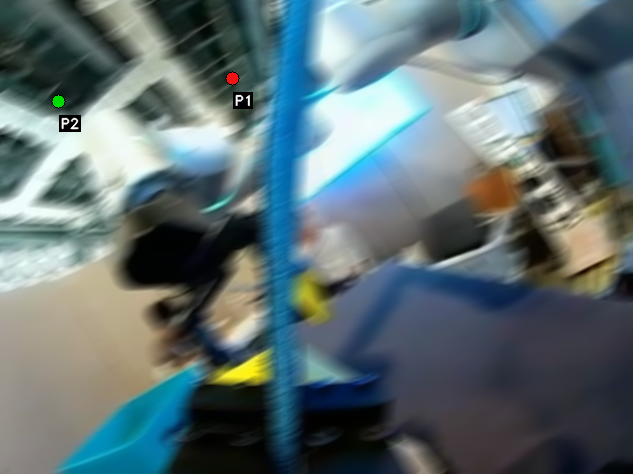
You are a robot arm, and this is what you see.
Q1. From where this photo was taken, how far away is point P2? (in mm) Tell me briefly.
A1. Close to 3247 mm.

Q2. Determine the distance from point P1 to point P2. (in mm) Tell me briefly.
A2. They're about 3873 mm apart.

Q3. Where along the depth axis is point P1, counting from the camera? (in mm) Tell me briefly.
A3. I'd say 5995 mm.

